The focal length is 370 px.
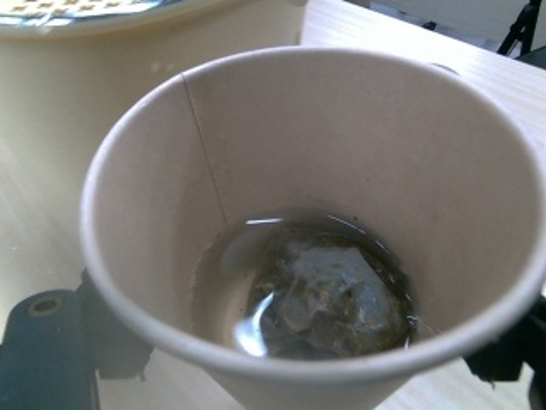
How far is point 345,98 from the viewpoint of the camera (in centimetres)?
10.1

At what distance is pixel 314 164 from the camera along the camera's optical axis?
0.413ft

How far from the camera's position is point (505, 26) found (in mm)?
1312

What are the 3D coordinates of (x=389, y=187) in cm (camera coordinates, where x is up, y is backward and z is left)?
(0.5, -11.3, -3.5)

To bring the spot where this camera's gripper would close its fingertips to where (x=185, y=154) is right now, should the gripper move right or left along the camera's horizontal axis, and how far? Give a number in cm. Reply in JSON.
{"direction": "left", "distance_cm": 2.8}

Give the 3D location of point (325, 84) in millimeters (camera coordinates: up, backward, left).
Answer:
(32, -100, -14)

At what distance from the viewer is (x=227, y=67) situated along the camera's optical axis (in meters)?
0.094

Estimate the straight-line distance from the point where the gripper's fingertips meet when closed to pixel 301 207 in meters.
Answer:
0.034

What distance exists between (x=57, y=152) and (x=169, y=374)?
0.582 feet

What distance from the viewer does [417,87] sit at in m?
0.090

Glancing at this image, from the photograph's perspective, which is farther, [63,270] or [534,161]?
[63,270]

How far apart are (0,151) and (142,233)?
0.775ft

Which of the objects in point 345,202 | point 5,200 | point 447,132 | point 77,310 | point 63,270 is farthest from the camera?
point 5,200

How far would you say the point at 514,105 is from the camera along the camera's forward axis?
299 millimetres

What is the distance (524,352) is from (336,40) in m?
0.361

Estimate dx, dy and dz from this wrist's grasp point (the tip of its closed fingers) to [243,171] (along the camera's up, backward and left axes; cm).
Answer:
(1.7, -1.2, 1.5)

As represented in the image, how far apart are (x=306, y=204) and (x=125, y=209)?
0.079m

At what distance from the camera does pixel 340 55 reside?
9.4cm

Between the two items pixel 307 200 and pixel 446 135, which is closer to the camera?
pixel 446 135

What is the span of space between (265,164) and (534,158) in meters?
0.076

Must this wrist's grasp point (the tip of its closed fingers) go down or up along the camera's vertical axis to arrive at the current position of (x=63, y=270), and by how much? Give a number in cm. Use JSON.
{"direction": "down", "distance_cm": 2.8}

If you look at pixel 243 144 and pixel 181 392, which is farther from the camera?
pixel 181 392

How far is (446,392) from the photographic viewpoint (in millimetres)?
153

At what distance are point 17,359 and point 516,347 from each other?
0.282ft

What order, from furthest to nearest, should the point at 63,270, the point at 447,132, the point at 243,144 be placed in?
the point at 63,270 > the point at 243,144 > the point at 447,132

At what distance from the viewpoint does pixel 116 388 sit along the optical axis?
0.150 m

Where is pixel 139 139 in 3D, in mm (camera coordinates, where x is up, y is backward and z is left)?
(15, -83, 30)
